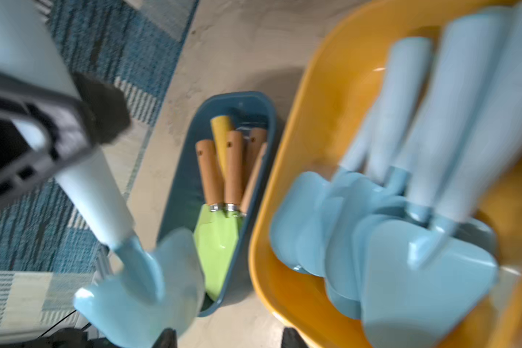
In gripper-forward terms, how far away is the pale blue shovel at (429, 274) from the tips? 2.6in
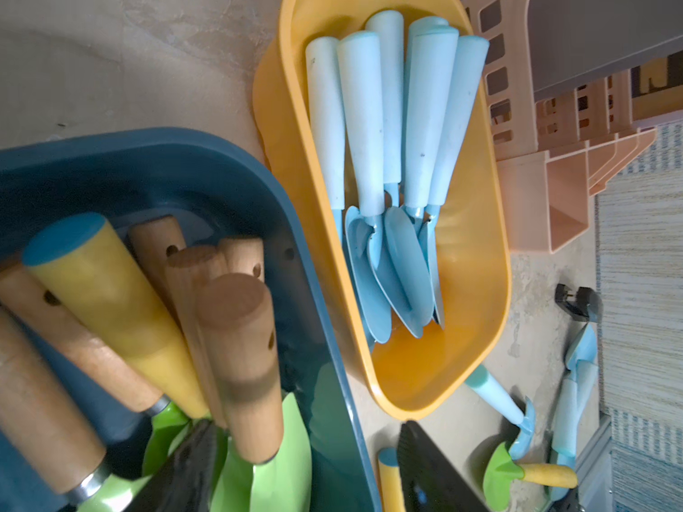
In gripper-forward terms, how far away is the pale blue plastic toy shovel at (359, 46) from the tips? 5.6in
